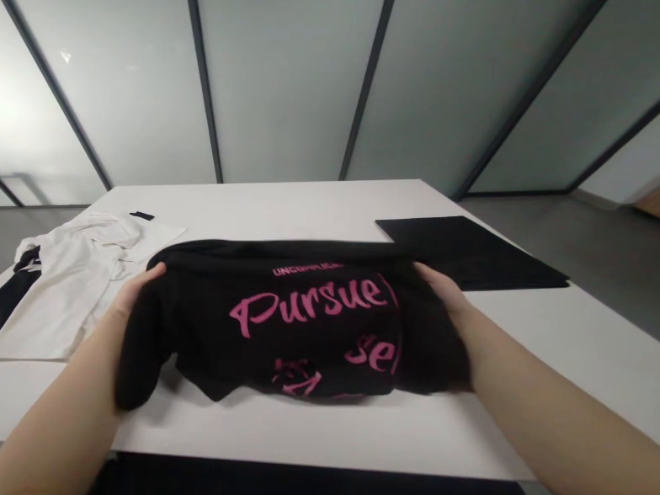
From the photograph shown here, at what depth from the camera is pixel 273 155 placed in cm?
192.9

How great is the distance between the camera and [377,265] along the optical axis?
0.41 meters

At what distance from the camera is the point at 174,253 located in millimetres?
321

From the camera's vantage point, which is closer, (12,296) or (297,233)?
(12,296)

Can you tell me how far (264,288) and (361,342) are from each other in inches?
6.16

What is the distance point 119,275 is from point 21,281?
0.20 meters

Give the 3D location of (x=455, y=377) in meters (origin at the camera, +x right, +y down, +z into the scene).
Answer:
(0.155, 0.229, 0.421)

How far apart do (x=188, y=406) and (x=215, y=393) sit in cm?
5.3

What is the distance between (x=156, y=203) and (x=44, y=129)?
6.272 ft

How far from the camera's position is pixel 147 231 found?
629mm

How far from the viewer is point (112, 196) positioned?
2.501ft

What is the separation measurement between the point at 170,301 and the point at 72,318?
258mm

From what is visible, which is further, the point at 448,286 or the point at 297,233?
the point at 297,233

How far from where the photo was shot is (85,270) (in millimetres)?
433

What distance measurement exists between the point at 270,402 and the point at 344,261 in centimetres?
26.9

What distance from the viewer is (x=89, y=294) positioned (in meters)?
0.39

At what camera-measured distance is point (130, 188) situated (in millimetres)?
822

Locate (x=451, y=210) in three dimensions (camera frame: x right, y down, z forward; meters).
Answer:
(0.334, -0.146, 0.939)

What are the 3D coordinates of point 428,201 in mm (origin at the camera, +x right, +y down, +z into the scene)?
(295, -196, 1000)

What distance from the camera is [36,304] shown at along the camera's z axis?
0.33 m
